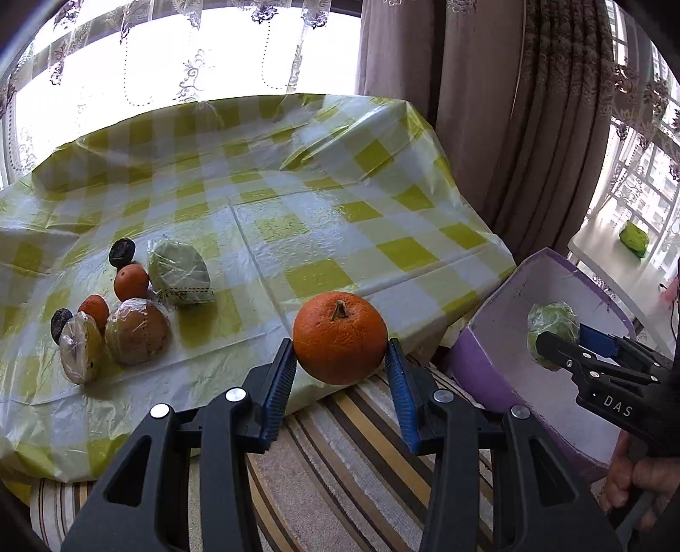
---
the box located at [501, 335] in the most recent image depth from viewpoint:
35.2 centimetres
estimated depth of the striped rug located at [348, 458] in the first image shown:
13.8 centimetres
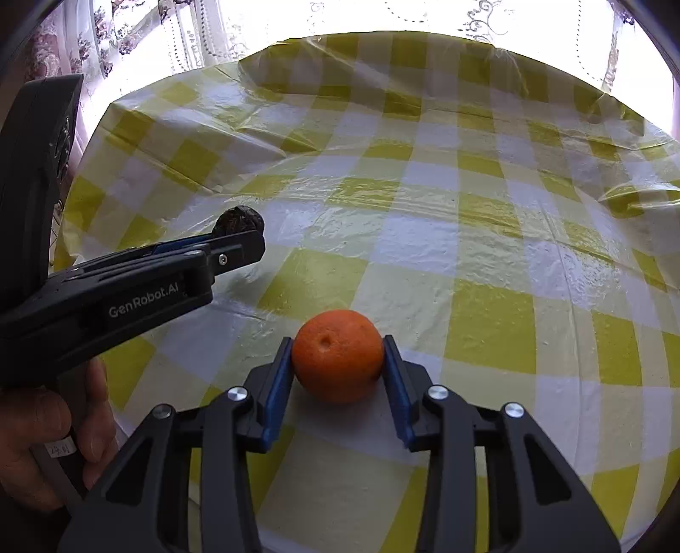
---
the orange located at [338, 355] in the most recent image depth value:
9.7 centimetres
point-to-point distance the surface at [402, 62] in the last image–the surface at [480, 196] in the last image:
28.2 centimetres
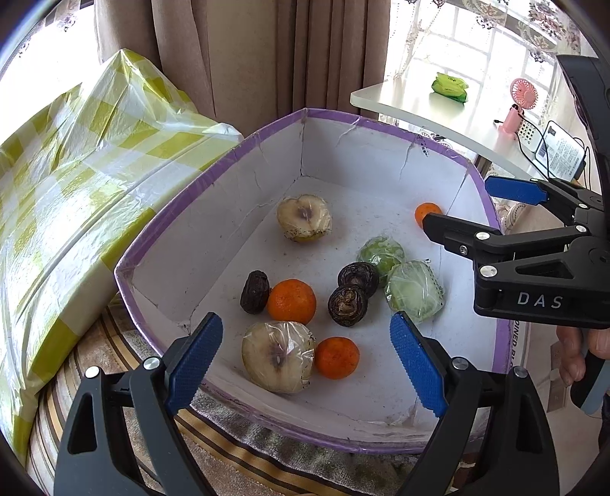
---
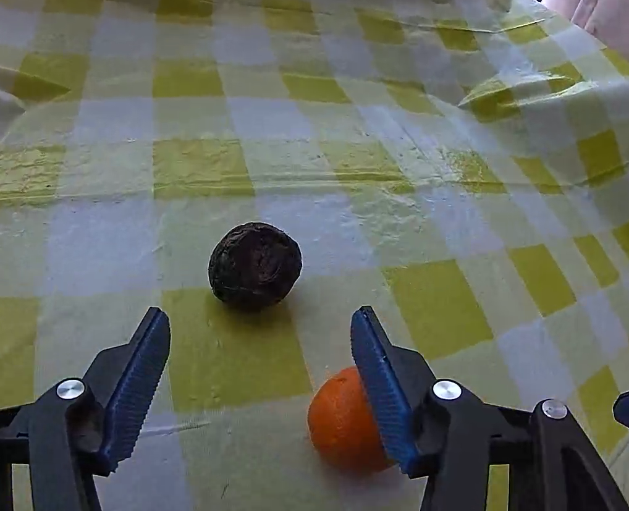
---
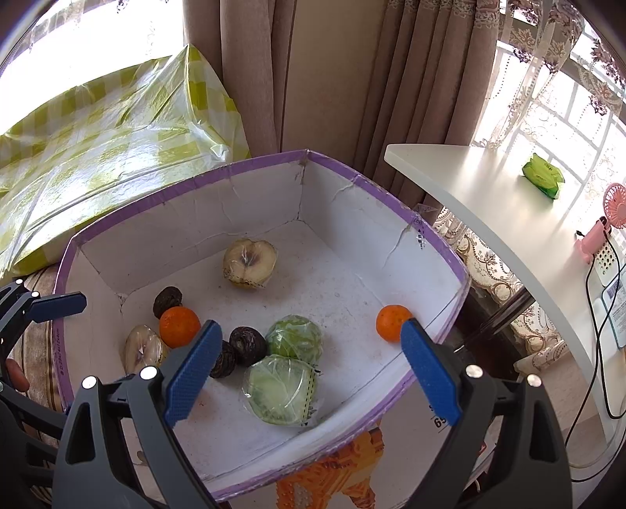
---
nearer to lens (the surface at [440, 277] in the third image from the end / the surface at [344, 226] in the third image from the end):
The surface at [440, 277] in the third image from the end
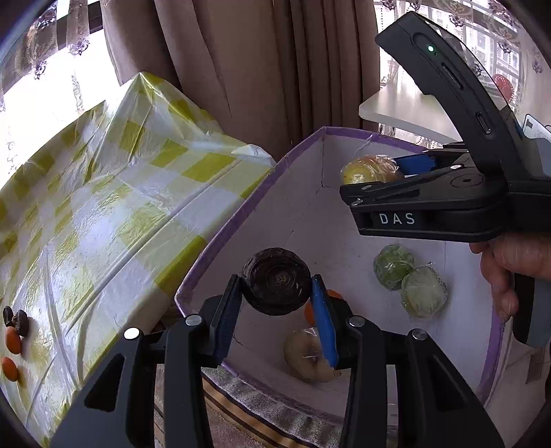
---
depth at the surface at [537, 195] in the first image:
64.7 centimetres
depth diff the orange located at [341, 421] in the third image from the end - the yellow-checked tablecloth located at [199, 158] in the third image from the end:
-9.9 centimetres
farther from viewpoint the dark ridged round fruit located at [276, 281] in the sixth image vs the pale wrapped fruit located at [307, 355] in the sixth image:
The pale wrapped fruit
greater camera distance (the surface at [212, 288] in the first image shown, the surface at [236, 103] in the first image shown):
The surface at [236, 103] in the first image shown
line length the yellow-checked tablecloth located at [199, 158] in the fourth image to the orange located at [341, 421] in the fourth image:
17.0 centimetres
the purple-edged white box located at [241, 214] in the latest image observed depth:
18.9 centimetres
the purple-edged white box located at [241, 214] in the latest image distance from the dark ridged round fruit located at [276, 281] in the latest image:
9.2 centimetres
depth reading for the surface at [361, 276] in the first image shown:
26.0 centimetres
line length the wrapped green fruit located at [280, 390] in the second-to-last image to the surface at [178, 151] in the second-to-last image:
31.2 centimetres
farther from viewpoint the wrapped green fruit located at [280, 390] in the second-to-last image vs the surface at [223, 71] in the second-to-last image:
The surface at [223, 71] in the second-to-last image
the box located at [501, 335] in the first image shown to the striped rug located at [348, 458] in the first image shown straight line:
32.8 centimetres
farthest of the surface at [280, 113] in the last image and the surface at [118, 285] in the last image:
The surface at [280, 113] in the last image
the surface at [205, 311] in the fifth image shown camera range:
24.9 centimetres
